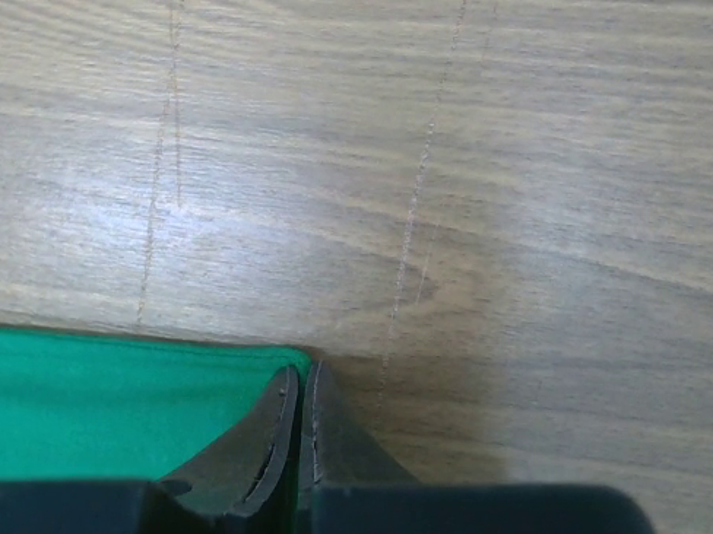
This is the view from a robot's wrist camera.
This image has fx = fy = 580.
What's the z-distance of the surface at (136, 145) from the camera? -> It's about 153 millimeters away.
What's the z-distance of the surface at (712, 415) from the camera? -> It's about 136 millimeters away.
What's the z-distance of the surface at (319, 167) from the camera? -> It's about 146 millimeters away.
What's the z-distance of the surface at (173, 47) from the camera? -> It's about 150 millimeters away.
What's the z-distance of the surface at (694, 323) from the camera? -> It's about 135 millimeters away.
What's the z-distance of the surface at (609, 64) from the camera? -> It's about 134 millimeters away.
